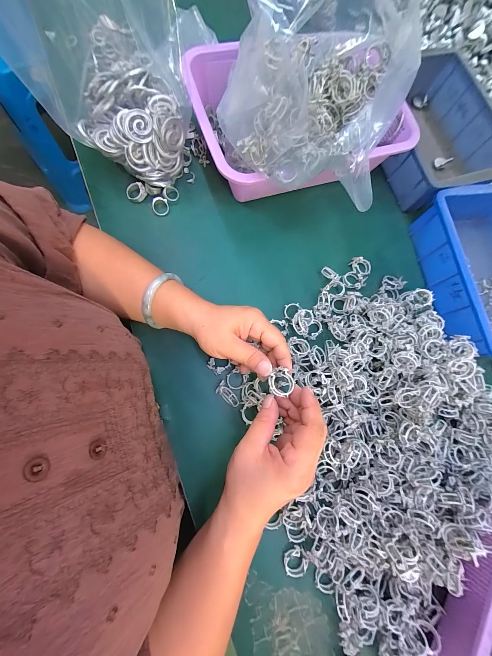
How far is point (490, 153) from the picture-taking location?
414 millimetres

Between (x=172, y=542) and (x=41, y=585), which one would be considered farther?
(x=172, y=542)

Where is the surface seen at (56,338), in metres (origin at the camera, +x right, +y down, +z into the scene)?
(-0.136, 0.008, 0.179)

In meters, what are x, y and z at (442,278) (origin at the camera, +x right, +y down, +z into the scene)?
(0.288, -0.072, 0.368)

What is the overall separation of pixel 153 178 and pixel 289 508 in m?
0.462

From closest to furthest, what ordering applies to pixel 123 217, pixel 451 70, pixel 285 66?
1. pixel 285 66
2. pixel 123 217
3. pixel 451 70

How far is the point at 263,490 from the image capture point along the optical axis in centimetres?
20.0

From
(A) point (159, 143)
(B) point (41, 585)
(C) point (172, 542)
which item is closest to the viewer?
(B) point (41, 585)

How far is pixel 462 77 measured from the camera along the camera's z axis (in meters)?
0.421

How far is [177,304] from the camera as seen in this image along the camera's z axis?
0.914 ft

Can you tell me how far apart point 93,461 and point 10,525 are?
0.048 meters

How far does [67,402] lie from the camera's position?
17.2 cm

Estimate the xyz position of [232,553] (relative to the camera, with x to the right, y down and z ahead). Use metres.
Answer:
(-0.011, 0.186, 0.207)

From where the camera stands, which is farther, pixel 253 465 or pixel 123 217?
pixel 123 217

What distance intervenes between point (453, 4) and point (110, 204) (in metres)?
0.750

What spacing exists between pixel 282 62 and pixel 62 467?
0.396 metres

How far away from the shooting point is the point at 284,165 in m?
0.308

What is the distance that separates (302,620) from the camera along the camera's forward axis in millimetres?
283

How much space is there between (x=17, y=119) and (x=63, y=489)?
3.898 feet

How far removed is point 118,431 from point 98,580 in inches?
3.36

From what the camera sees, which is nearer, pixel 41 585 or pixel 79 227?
pixel 41 585

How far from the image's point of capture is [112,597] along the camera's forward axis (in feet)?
0.492

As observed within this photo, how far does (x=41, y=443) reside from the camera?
0.153m
